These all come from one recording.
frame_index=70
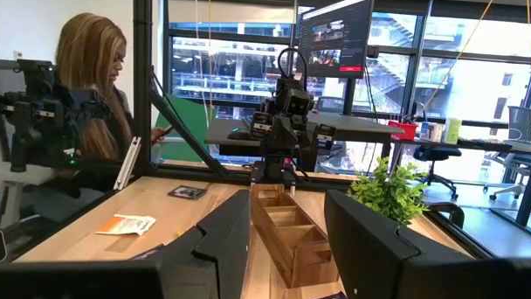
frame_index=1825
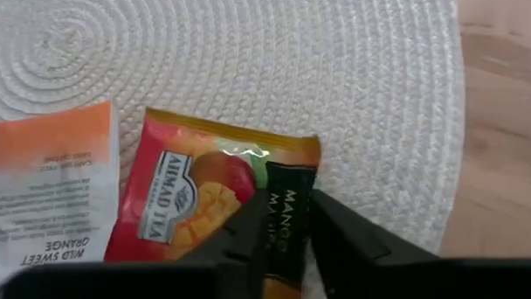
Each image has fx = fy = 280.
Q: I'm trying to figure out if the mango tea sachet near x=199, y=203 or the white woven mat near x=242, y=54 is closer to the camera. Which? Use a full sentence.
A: The mango tea sachet near x=199, y=203 and the white woven mat near x=242, y=54 differ in depth, and the closer of them is the mango tea sachet.
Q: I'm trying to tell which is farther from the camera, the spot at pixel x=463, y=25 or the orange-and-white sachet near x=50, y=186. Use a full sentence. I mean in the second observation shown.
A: Of the spot at pixel x=463, y=25 and the orange-and-white sachet near x=50, y=186, the more remote from the camera is the spot at pixel x=463, y=25.
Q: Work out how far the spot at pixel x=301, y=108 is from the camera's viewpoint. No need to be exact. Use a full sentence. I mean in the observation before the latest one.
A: The camera is separated from the spot at pixel x=301, y=108 by 0.6m.
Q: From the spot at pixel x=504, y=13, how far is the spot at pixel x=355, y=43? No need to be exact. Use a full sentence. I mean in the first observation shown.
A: Taking depth into account, the spot at pixel x=504, y=13 and the spot at pixel x=355, y=43 are 3.6m apart.
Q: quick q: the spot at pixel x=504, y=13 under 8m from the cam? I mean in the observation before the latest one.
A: Yes
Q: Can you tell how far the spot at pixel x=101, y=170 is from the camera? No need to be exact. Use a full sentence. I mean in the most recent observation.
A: Looking through the camera, the spot at pixel x=101, y=170 is about 0.1m away.
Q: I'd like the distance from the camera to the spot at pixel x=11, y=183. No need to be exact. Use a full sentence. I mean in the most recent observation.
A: The spot at pixel x=11, y=183 has a depth from the camera of 0.1m.
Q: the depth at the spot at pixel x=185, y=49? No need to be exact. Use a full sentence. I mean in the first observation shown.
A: Measured from the camera, the spot at pixel x=185, y=49 is 3.4m away.
